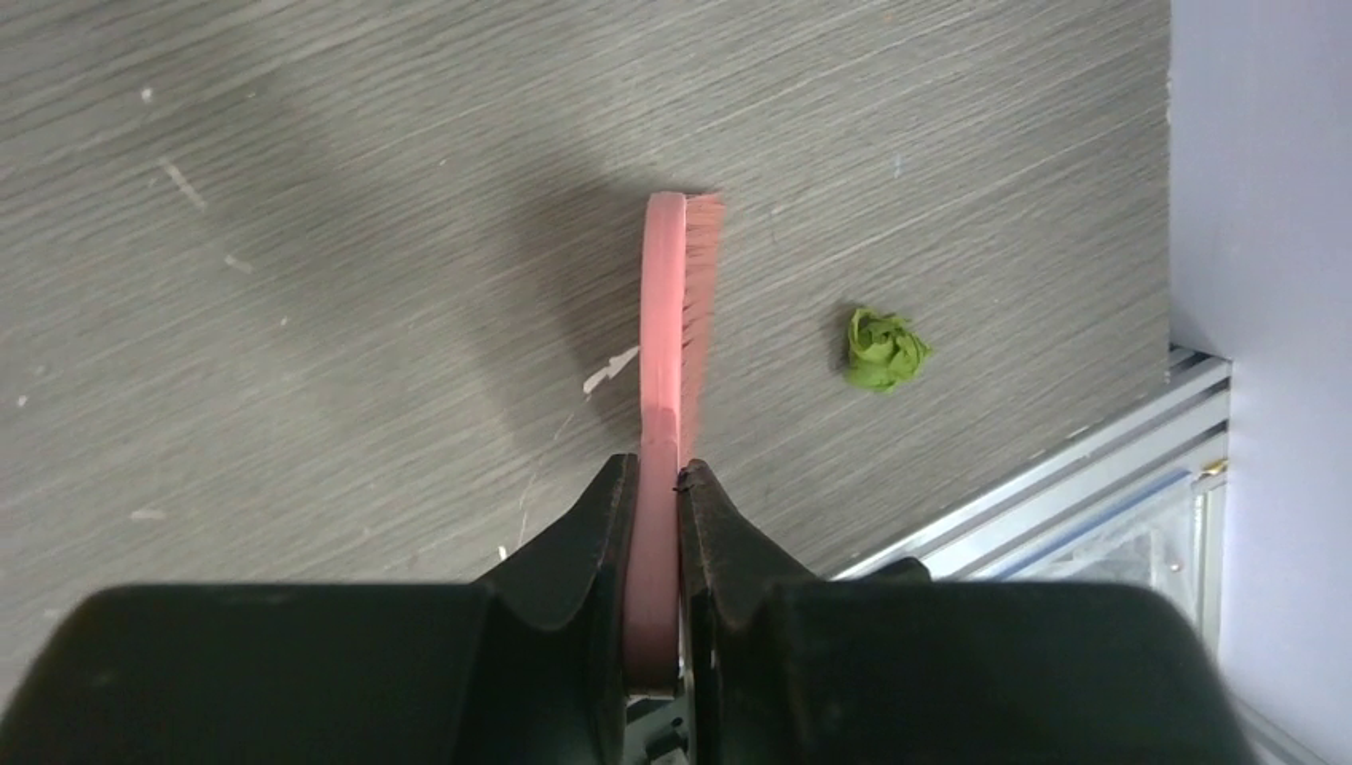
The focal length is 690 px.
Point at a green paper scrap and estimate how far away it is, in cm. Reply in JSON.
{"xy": [888, 354], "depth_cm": 28.2}
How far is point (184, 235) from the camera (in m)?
0.209
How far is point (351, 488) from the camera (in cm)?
25.4
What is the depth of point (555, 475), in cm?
27.9
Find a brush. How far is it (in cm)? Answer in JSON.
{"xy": [654, 622], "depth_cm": 11.0}
